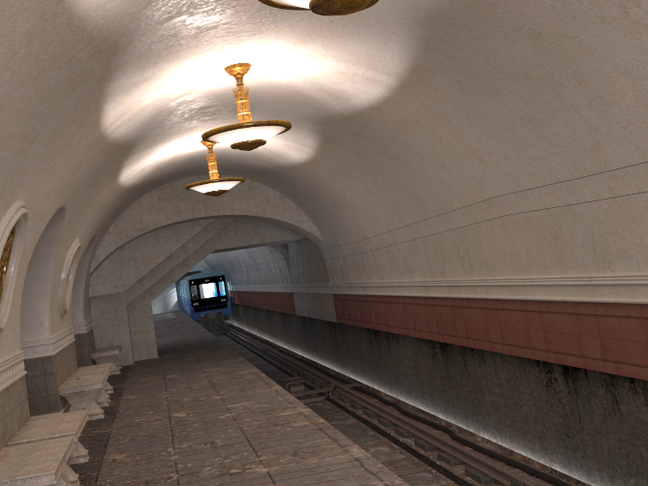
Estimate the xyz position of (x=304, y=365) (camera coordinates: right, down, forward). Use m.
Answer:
(-0.55, 3.39, 24.01)

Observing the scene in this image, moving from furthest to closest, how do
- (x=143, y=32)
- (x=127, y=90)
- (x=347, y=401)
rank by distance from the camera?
(x=347, y=401)
(x=127, y=90)
(x=143, y=32)

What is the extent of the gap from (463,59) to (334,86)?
257 centimetres

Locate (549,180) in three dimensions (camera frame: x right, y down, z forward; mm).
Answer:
(2200, -614, 8495)

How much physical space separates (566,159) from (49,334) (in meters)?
7.43

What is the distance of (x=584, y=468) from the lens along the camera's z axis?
9.33 metres

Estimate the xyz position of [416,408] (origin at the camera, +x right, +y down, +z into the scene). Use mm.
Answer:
(1565, 2818, 14922)

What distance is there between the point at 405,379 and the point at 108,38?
10.4 m

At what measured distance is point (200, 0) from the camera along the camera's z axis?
6.81 metres

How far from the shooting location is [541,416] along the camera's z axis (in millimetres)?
10176

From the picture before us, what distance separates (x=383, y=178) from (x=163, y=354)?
34.9 ft

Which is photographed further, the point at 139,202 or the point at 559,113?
the point at 139,202

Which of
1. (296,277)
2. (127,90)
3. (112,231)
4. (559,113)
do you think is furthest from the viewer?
(296,277)

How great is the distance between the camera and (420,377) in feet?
48.0

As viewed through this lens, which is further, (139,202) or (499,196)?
(139,202)

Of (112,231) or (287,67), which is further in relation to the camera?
(112,231)

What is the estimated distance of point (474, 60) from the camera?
25.8 feet

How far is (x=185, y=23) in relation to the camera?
7.27m

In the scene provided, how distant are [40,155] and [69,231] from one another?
4.84 metres

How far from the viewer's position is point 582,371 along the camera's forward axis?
9.04 metres

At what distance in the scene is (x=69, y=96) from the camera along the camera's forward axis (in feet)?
22.8

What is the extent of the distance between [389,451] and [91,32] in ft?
27.9

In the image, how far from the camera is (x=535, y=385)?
10228 millimetres
